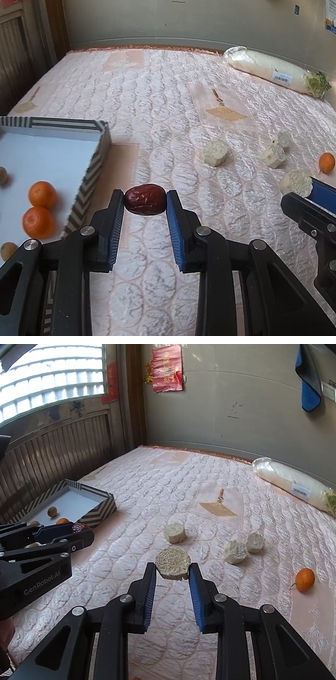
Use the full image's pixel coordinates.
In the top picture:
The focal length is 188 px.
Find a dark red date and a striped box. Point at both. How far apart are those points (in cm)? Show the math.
Dark red date: pixel (145, 203), depth ≈ 11.3 cm
Striped box: pixel (88, 178), depth ≈ 17.6 cm
Difference in the image plane ≈ 5.5 cm
Depth difference = 17.6 − 11.3 = 6.3 cm
Straight-line distance = √(difference in the image plane² + depth difference²) = √(5.5² + 6.3²) = 8.4 cm
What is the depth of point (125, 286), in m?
0.132
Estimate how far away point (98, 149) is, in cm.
19.9
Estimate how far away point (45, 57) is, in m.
0.587
